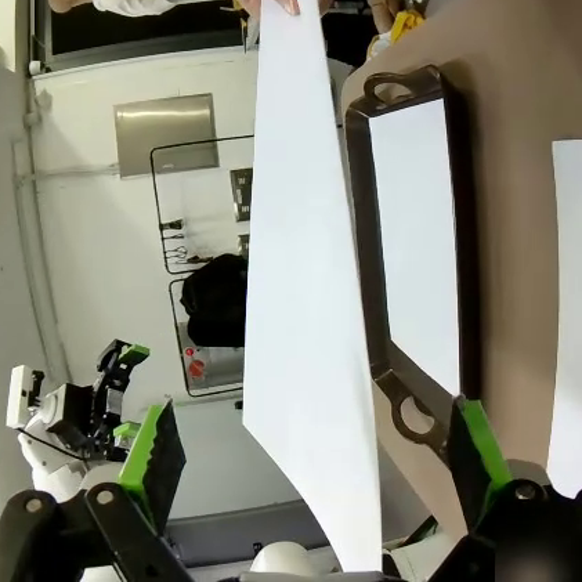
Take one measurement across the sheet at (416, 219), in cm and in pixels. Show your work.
Physical span ~ 29.8 cm
Edges: (406, 108), (431, 378)
Apparent span = sqrt((431 - 406)**2 + (378 - 108)**2) = 271 px
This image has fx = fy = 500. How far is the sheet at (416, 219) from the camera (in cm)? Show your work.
Depth = focal length * physical span / apparent span = 500 * 29.8 / 271 = 55.0 cm
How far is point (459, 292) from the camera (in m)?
0.411
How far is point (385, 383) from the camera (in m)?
0.670
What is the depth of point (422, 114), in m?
0.463
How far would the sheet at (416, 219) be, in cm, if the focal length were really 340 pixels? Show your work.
Depth = focal length * physical span / apparent span = 340 * 29.8 / 271 = 37.4 cm
